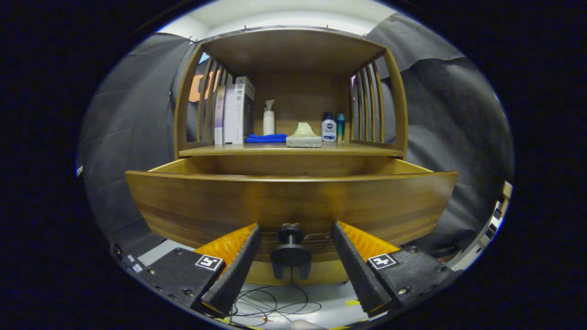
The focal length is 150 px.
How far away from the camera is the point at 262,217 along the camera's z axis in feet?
0.449

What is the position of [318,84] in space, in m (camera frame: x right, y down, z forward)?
(0.097, -0.433, 0.566)

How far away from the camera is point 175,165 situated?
0.724 ft

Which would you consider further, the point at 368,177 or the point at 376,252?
the point at 368,177

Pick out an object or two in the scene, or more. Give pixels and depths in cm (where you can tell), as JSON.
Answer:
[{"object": "book", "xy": [239, 112], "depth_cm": 42.3}, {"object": "drawer knob", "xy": [290, 234]}]

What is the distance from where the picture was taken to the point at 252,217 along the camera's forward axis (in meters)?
0.136

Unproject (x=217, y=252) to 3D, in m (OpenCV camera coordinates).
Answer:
(-0.059, 0.072, 0.077)

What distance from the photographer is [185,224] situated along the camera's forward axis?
138mm

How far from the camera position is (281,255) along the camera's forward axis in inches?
3.99

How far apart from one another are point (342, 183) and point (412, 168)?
0.694ft

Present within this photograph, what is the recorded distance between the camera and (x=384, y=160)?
0.336m

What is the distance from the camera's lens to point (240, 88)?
0.400 metres

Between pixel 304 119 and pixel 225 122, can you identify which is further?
pixel 304 119

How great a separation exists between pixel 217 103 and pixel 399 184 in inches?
21.43

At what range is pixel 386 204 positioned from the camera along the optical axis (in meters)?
0.140

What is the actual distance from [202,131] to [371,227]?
0.488 meters

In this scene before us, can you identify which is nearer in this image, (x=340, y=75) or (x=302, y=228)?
(x=302, y=228)

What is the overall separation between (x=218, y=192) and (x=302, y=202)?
0.083 metres
